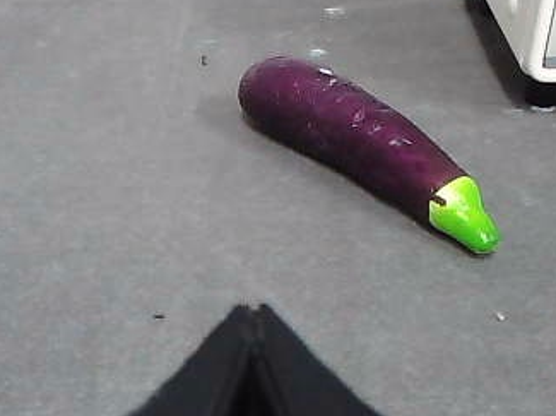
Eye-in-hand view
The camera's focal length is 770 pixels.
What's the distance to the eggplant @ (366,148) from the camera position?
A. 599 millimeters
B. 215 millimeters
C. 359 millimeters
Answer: C
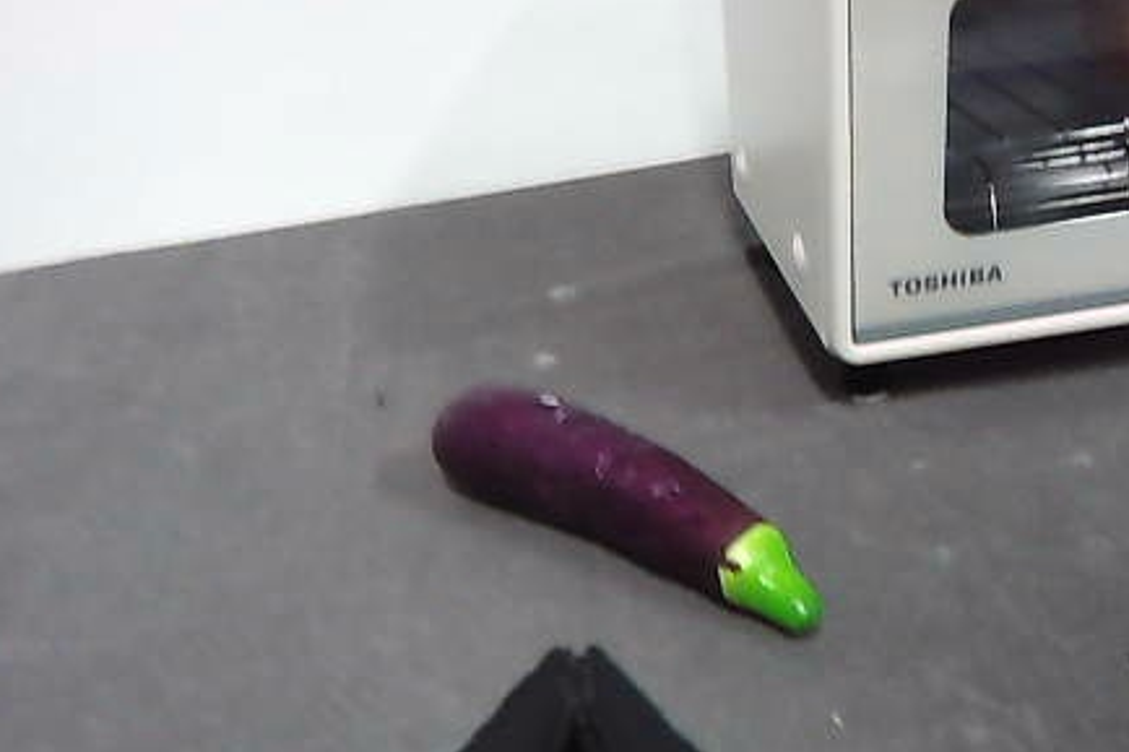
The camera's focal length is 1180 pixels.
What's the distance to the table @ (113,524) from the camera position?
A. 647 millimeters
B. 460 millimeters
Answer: B
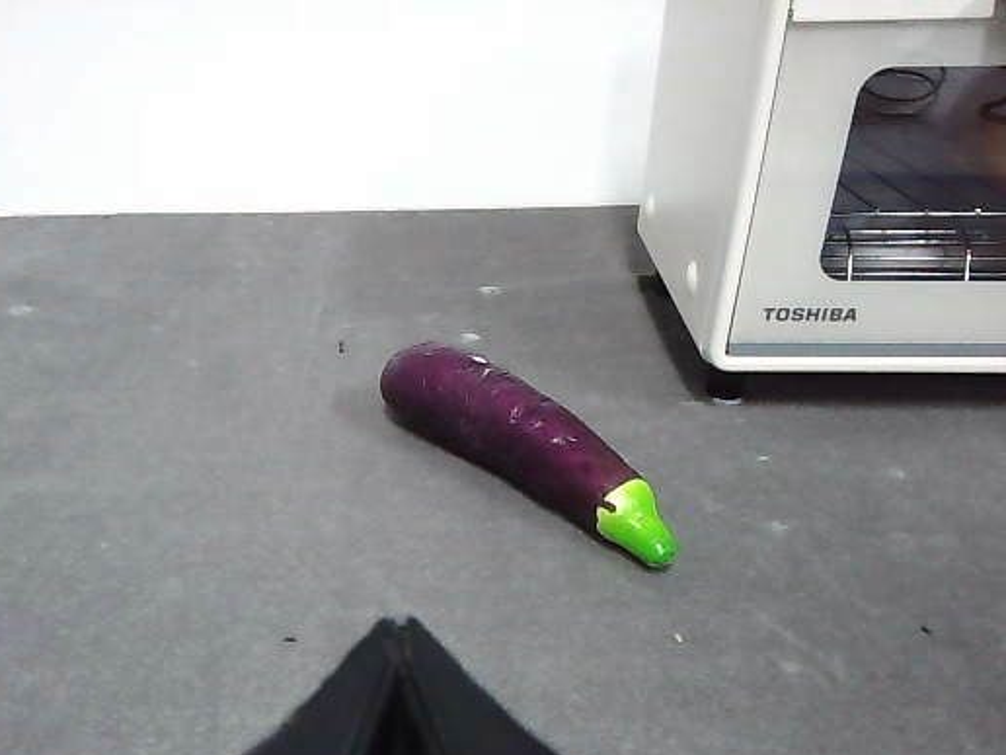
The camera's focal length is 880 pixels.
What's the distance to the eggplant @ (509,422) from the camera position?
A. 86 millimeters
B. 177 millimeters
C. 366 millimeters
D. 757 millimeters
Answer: C
